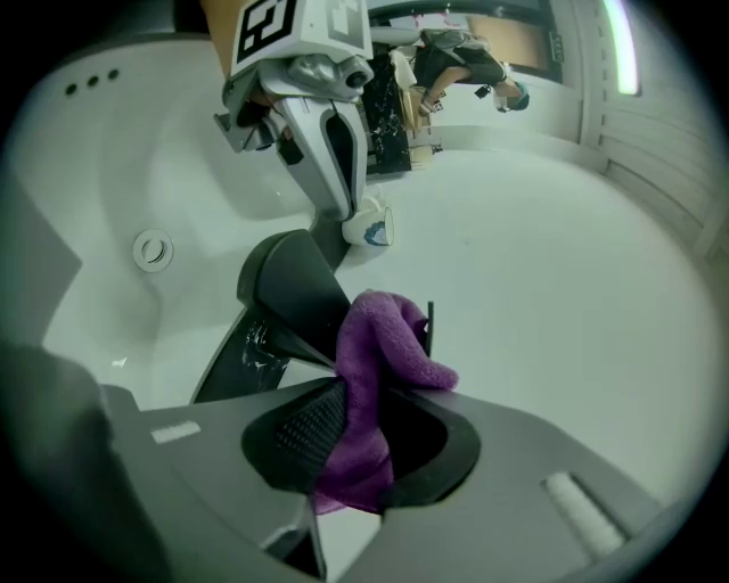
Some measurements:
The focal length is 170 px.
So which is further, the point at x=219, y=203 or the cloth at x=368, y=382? point at x=219, y=203
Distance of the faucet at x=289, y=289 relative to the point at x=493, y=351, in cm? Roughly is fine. 22
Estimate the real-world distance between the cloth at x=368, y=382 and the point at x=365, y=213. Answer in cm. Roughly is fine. 30
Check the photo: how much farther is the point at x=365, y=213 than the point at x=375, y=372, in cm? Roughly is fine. 22
